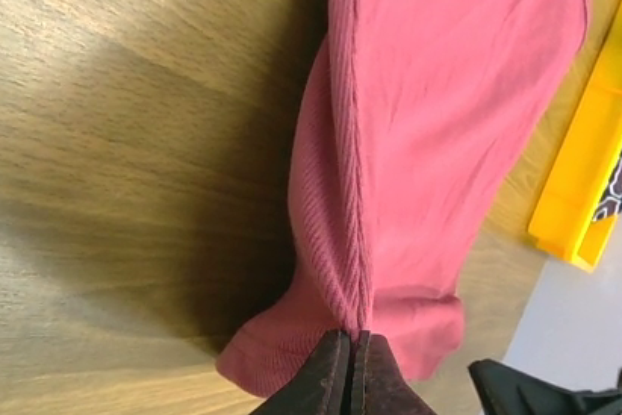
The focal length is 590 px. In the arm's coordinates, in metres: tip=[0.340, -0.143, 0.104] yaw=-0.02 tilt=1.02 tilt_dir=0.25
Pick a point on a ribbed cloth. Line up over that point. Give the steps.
Ribbed cloth: at (460, 3)
Going straight down, the gripper lands at: (115, 234)
Error right in the image: about 0.217 m
Error up in the image: about 0.027 m
Image right, in the arm's axes = (cos(yaw), sin(yaw)) = (cos(-0.02), sin(-0.02)) = (1.000, -0.020)
Image up, in the arm's axes = (-sin(yaw), cos(yaw)) = (0.020, 1.000)
Move = error right * image right + error up * image up = 0.217 * (1.000, -0.020) + 0.027 * (0.020, 1.000) = (0.218, 0.023) m
New position = tip + move = (0.340, -0.143) + (0.218, 0.023) = (0.558, -0.120) m
Distance to move = sqrt(0.218^2 + 0.023^2) = 0.219 m
Lined up to begin with (within 0.02 m)? 0.219 >= 0.02, so no
